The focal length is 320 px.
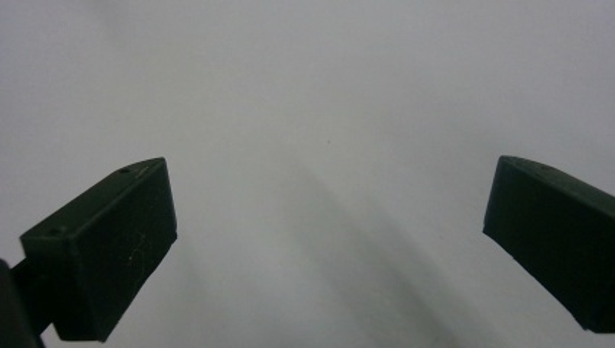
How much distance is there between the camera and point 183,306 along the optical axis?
0.14m

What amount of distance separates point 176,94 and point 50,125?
0.08m

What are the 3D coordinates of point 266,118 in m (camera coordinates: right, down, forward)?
(-0.023, -0.032, 0.179)

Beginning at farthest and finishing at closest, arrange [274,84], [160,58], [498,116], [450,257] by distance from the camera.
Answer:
1. [160,58]
2. [274,84]
3. [498,116]
4. [450,257]

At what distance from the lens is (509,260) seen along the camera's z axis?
0.13m

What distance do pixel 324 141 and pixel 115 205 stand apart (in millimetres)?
118

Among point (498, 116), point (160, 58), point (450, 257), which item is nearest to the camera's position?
point (450, 257)

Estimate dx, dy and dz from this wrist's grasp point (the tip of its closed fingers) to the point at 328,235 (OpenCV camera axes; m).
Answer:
(0.001, 0.020, 0.034)

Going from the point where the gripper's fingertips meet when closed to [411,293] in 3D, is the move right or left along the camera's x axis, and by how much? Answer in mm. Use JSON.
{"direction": "right", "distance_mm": 35}

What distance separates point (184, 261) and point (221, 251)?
1.8cm

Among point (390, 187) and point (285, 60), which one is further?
point (285, 60)

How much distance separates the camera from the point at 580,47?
0.578 feet

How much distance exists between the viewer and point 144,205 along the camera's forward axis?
0.07m

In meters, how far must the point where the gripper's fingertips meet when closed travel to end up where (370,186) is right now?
0.05

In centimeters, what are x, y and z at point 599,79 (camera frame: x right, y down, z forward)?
(15.6, -5.1, 16.6)

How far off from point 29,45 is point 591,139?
1.194ft

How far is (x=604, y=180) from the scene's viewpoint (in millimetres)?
143

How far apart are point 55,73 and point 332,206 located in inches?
8.49

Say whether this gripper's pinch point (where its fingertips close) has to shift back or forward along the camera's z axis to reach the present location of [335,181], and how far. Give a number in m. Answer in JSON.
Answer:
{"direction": "forward", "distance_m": 0.045}

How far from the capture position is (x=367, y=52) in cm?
19.2

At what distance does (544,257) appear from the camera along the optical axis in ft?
0.24

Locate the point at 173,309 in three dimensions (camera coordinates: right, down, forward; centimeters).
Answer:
(-5.9, 6.0, 13.9)

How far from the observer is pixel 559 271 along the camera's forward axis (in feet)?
0.23

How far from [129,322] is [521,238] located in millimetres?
153

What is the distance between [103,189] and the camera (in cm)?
6.9

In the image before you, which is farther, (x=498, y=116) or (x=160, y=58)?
(x=160, y=58)

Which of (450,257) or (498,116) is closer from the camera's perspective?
(450,257)
